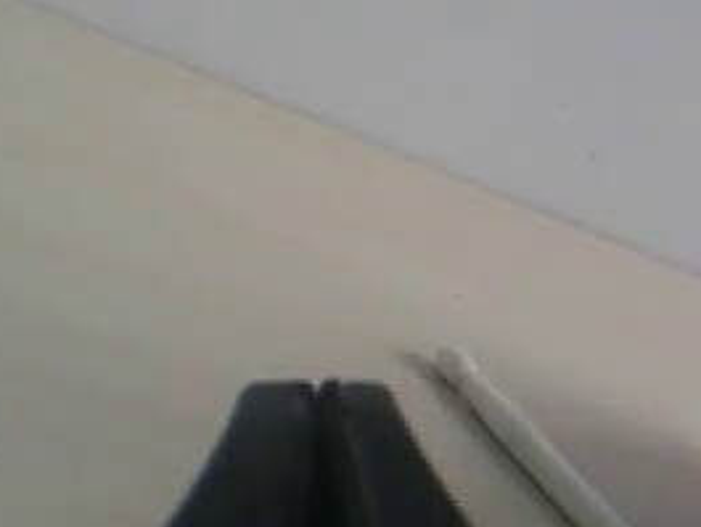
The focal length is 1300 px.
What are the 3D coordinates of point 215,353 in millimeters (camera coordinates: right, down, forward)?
(-51, 34, 494)

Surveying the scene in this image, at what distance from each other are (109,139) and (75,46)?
0.287 ft

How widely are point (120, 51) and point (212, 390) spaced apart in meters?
0.26

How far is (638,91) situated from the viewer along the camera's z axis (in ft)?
2.28

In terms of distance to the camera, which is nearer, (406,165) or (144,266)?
(144,266)

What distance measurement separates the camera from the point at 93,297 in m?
0.49

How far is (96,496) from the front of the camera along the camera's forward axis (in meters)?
0.41

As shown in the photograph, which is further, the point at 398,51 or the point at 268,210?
the point at 398,51

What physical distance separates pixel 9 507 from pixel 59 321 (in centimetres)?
9.2

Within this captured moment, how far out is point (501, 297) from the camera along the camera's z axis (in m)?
0.63

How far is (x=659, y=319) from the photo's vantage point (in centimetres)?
68.3

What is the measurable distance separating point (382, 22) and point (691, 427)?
251 mm

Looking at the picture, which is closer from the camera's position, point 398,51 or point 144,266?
point 144,266

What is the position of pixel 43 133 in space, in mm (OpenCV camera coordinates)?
(-136, -57, 570)

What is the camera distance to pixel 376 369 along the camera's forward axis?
0.53 m

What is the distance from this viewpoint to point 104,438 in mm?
432

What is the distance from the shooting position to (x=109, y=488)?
41.4 cm

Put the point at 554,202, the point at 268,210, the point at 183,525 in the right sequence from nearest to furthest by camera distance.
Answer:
1. the point at 183,525
2. the point at 268,210
3. the point at 554,202

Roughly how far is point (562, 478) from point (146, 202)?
205 mm

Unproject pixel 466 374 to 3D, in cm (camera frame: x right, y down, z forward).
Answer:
(4.8, 4.6, 55.3)

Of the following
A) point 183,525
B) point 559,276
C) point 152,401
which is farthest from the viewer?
point 559,276

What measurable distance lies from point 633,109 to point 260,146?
0.21m

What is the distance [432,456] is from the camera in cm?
50.0
